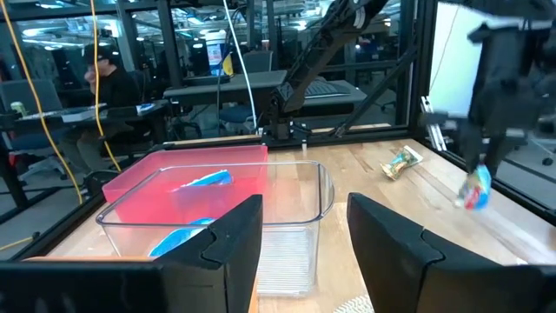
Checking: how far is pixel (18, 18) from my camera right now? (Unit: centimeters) Maybe 322.6 cm.
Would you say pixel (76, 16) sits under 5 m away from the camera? yes
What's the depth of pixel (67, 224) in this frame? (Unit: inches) Depth: 18.1 in.
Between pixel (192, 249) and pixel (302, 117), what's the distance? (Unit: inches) About 39.7 in, straight-line.
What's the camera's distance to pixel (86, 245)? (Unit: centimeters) That's 42.1 cm.
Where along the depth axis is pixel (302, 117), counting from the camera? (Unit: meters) Estimated at 1.052 m.
